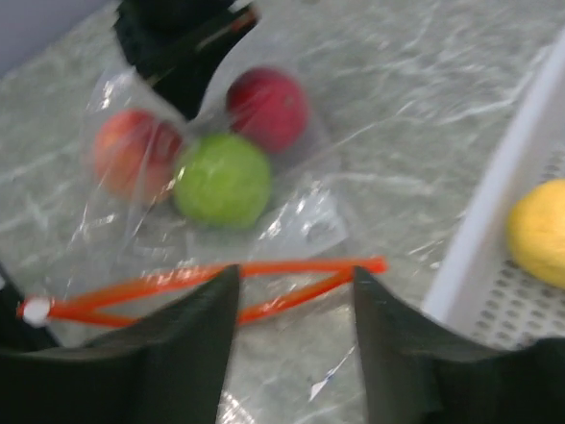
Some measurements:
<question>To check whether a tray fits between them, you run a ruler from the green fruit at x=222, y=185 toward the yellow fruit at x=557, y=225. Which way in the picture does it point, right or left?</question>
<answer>right</answer>
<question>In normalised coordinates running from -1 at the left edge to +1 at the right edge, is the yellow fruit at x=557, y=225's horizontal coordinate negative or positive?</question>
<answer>positive</answer>
